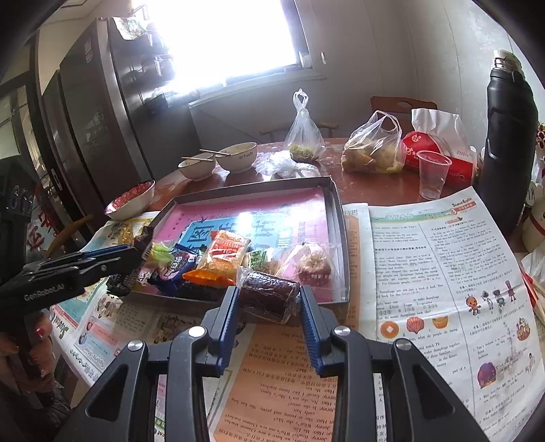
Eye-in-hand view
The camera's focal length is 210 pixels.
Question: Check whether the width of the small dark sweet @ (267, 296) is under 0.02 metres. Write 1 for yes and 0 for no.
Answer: 0

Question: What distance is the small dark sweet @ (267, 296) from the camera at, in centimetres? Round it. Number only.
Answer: 11

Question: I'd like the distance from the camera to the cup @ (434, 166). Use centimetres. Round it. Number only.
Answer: 25

